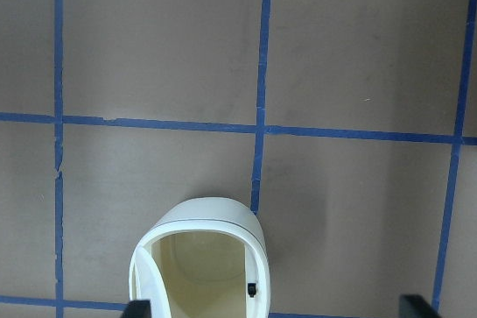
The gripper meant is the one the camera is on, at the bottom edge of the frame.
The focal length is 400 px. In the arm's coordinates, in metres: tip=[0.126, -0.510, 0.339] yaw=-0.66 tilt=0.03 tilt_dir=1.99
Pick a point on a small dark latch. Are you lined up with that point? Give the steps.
Small dark latch: at (251, 286)
Where the gripper would land: (261, 186)
Gap right in the image ≈ -0.012 m
Gap up in the image ≈ -0.073 m
Image right, in the arm's axes = (cos(yaw), sin(yaw)) = (cos(-0.66), sin(-0.66)) = (0.790, -0.613)
Image up, in the arm's axes = (-sin(yaw), cos(yaw)) = (0.613, 0.790)
Move = gap right · image right + gap up · image up = -0.012 · (0.790, -0.613) + (-0.073) · (0.613, 0.790) = (-0.054, -0.050) m
Goal = tip + move = (0.126, -0.510) + (-0.054, -0.050) = (0.072, -0.560) m
Distance to move = √((-0.054)² + (-0.050)²) = 0.074 m
Lined up (within 0.02 m)? 0.074 ≥ 0.02, so no
